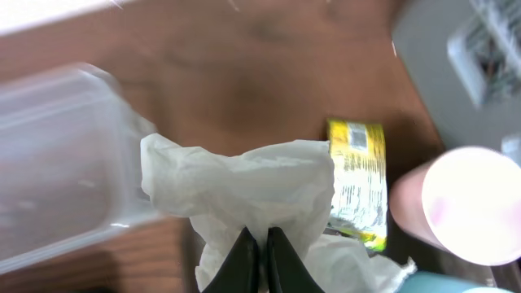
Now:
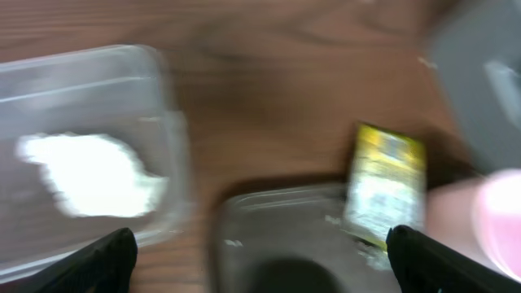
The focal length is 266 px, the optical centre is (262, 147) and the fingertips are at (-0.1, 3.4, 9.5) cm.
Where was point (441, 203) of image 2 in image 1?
[402, 190]
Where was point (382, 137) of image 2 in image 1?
[348, 132]
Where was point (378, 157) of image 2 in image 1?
[347, 151]
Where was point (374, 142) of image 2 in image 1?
[342, 137]
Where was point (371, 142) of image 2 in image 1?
[340, 137]
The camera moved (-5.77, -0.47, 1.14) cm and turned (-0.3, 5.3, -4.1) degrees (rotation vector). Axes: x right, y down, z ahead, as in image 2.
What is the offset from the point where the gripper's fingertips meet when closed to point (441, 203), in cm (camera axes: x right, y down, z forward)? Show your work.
Same point in image 1: (402, 190)
Lens distortion: small
Without the rotation = (402, 190) rotated by (0.3, -5.3, 4.1) degrees = (369, 195)
Parallax in x = 369 - 441 = -72 px
Pixels from centre = 369 - 262 = 107 px
Depth = (focal length * move right - pixels from centre * move ahead) / parallax = (266 * (-5.77) - 107 * 1.14) / (-72) = (-1534.82 - 121.98) / (-72) = -1656.8 / (-72) = 23.0 cm
Right of the camera ~ 15.7 cm
Down from the camera ~ 4.9 cm
From the fingertips = (right, down, depth) - fingertips = (15.7, 4.9, 23.0) - (-0.1, 3.4, 9.5) = (15.8, 1.5, 13.5) cm
Would closing now pinch that exact spot? no
